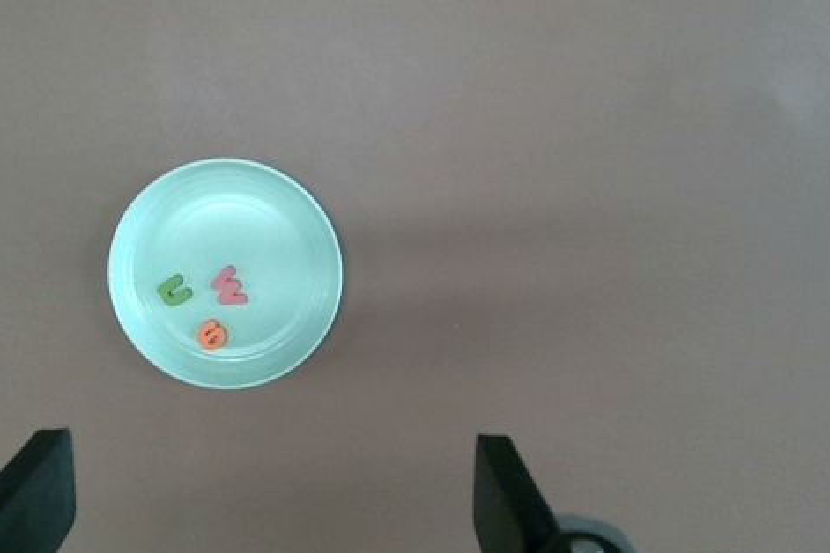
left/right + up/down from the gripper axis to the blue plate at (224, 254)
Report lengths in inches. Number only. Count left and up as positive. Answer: [+2.9, -1.5]
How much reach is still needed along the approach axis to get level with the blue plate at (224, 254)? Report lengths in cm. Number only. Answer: 43.3
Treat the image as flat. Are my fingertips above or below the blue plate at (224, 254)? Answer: below
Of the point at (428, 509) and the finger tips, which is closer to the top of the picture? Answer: the finger tips
